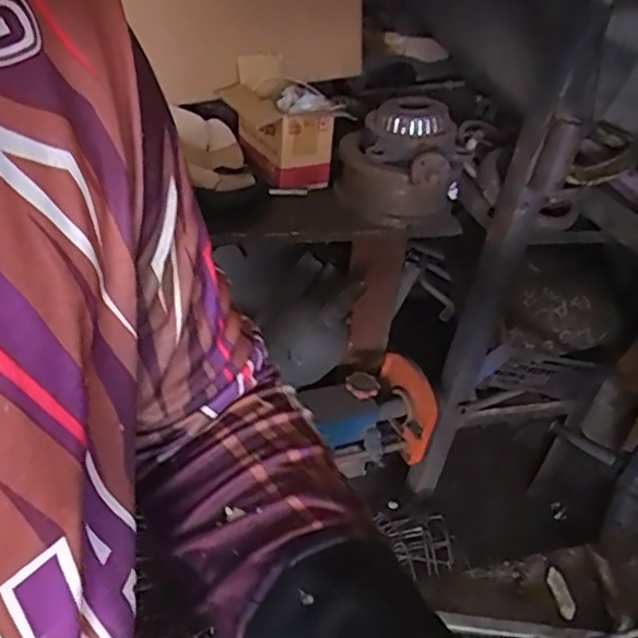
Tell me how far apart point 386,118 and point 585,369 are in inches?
25.06

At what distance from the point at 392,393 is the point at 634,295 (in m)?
0.516

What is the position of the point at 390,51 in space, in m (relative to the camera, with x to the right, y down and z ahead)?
(0.186, -0.694, 1.635)

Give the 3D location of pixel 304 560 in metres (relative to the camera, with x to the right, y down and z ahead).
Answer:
(-0.006, 0.095, 0.245)

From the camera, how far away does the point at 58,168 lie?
18.5 cm

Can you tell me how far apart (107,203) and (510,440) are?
1.556 metres

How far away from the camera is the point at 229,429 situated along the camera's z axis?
303mm

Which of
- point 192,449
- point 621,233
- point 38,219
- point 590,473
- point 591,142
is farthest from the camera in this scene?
point 590,473

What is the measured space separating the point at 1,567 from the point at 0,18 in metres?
0.160

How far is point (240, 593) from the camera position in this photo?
0.260 metres

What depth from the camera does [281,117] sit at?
111.3 centimetres

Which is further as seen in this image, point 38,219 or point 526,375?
point 526,375

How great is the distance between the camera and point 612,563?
45.4 centimetres

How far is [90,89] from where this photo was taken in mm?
201

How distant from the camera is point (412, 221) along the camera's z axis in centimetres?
111.7

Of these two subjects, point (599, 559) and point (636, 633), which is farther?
point (599, 559)

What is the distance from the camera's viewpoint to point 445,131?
3.622 feet

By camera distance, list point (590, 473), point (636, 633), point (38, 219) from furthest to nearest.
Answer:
point (590, 473) → point (636, 633) → point (38, 219)

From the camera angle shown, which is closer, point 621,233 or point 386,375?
point 621,233

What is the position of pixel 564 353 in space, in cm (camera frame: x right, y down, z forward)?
(49.6, 7.0, 127.6)

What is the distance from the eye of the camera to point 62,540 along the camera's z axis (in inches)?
7.80

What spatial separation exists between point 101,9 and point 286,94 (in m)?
1.008

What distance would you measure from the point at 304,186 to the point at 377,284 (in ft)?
0.806
